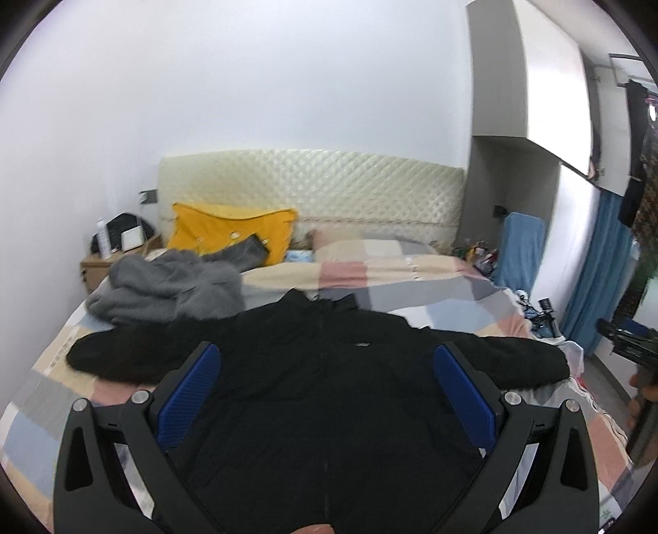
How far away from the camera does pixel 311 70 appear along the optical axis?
1.026 m

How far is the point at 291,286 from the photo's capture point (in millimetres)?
859

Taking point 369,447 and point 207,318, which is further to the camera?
point 207,318

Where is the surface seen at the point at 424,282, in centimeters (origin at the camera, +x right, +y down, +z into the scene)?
(37.3, 4.9, 91.1)

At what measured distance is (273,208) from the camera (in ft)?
4.006

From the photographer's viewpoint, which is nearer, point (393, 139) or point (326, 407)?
point (326, 407)

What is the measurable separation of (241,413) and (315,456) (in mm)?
163

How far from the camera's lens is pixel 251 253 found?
1004 mm

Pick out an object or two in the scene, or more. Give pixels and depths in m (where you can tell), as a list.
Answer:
- quilted headboard (313, 189): 1.214 m
- grey fleece garment (165, 288): 0.671 m
- black puffer jacket (329, 394): 0.432 m
- checked bedspread (370, 275): 0.933 m
- nightstand (103, 267)
- yellow pillow (230, 234): 1.109 m

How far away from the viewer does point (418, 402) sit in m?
0.424

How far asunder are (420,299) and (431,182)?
75.5 cm

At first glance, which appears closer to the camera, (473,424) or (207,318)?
(473,424)

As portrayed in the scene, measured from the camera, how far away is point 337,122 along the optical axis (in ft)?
3.799

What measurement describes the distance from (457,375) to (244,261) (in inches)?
38.11

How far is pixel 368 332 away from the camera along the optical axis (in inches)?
23.56

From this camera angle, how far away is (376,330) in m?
0.604

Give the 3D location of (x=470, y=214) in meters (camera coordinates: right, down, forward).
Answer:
(0.882, -0.338, 1.340)

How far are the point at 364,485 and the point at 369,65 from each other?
161.7 centimetres
